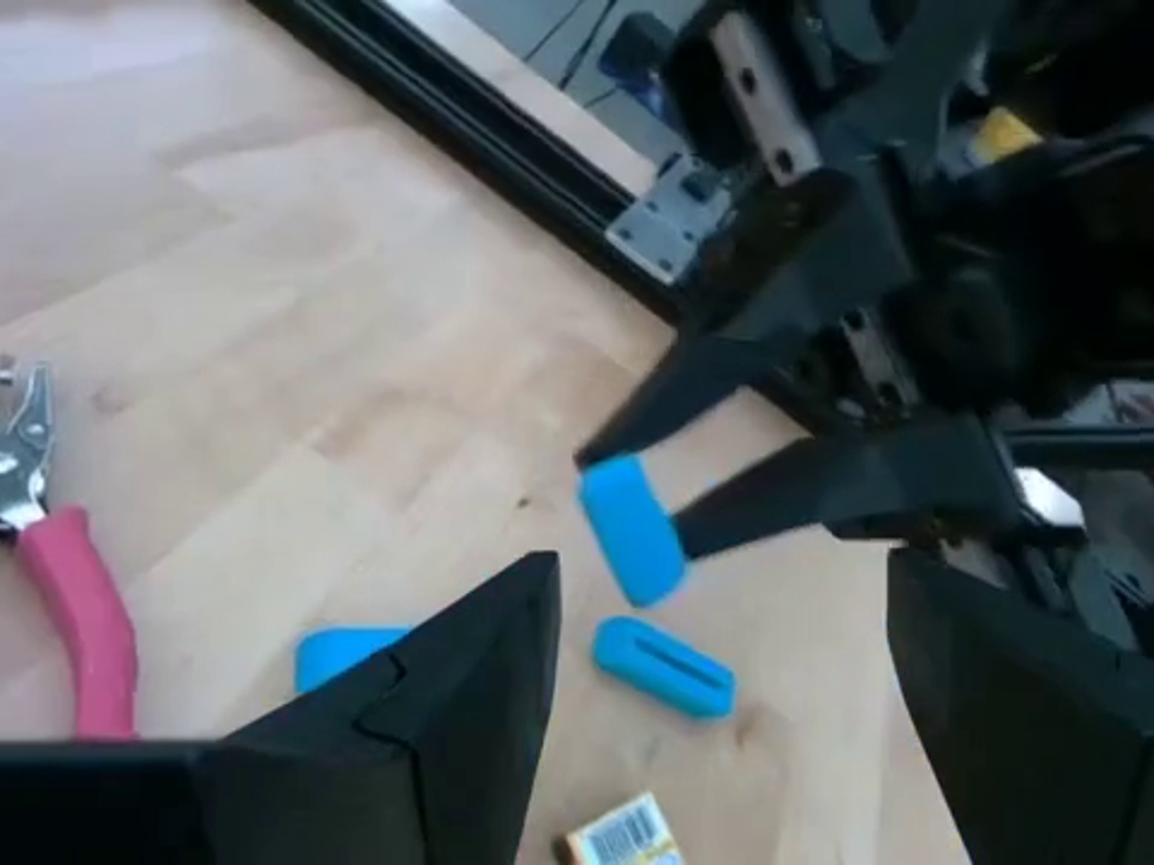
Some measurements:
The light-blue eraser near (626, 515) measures 1 cm across.
